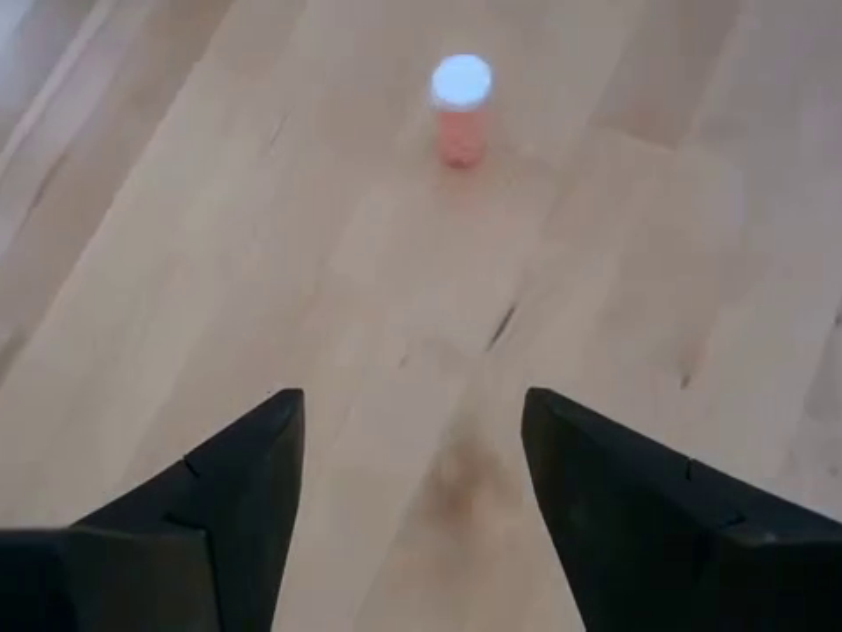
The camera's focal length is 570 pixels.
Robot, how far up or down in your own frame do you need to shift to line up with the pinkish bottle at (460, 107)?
6 cm up in the tool frame.
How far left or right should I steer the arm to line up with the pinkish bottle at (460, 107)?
About 3 cm right, I think.
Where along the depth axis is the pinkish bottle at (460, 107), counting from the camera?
26 cm.
